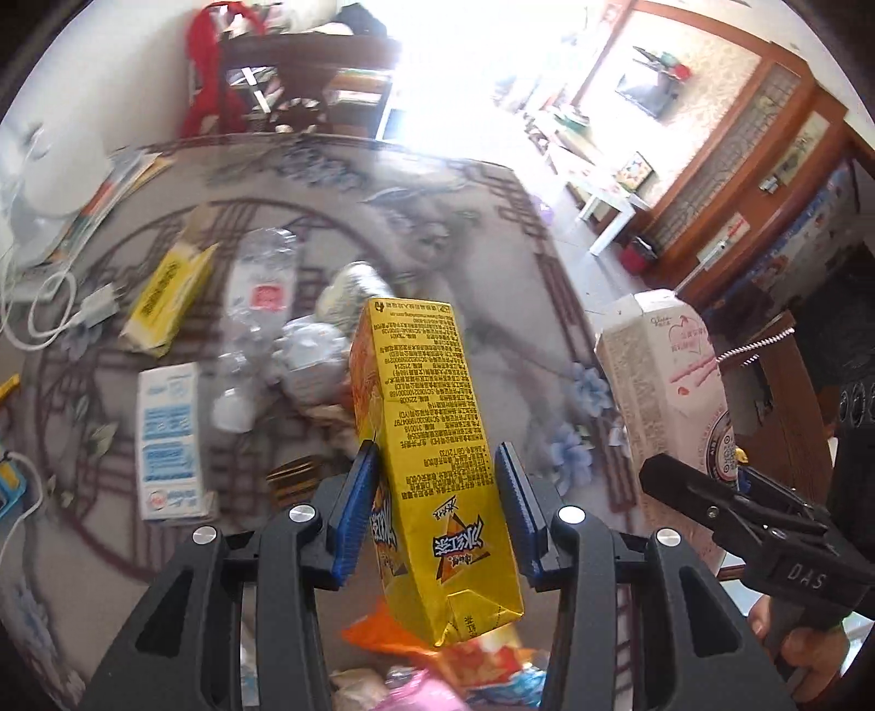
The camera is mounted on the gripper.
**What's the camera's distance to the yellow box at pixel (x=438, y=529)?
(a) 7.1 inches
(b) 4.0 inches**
(b) 4.0 inches

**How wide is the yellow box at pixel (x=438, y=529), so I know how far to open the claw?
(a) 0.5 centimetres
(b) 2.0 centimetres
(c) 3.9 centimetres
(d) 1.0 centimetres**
(c) 3.9 centimetres

